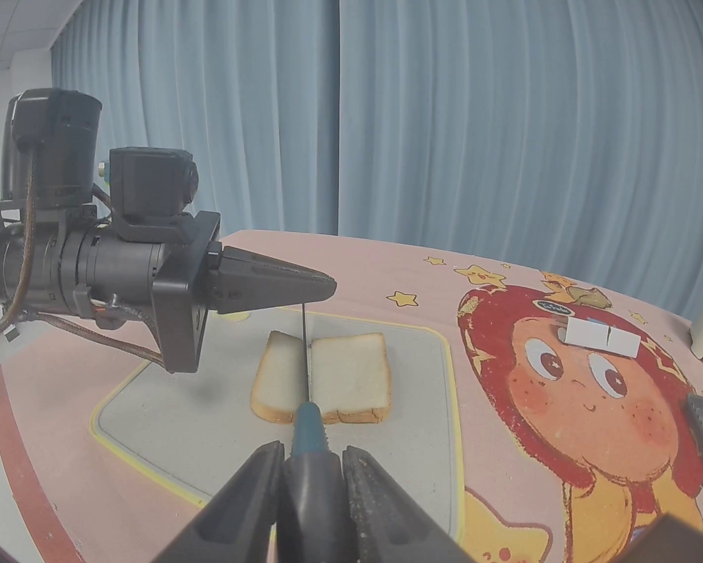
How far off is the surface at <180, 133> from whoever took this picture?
41.1 inches

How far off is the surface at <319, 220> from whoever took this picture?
39.0 inches

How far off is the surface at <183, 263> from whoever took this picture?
3.6 inches

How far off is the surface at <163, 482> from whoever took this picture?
3.5 inches

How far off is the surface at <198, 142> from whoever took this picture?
41.3 inches

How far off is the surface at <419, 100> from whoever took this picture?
29.2 inches

